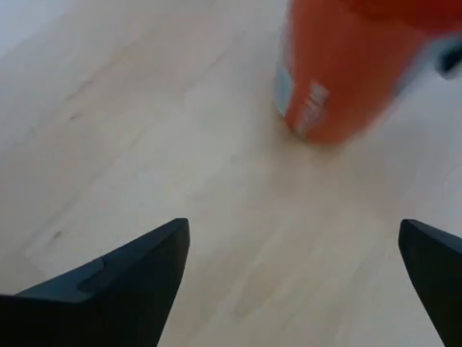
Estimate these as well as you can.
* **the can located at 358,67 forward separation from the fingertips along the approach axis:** 1.9 centimetres.
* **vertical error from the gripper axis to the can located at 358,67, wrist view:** 5.4 centimetres up.
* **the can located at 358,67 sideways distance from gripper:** 2.3 centimetres to the right.
